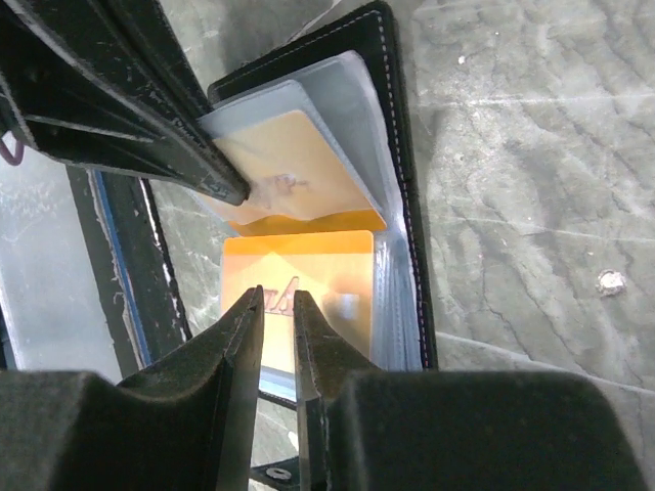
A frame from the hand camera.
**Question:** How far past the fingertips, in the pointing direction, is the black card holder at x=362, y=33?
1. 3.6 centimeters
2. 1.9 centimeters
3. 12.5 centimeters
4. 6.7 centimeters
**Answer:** 4.

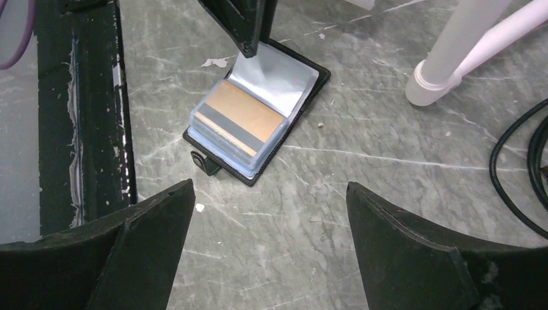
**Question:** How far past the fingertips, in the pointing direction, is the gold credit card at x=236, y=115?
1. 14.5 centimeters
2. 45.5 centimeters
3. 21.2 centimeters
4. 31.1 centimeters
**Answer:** 1.

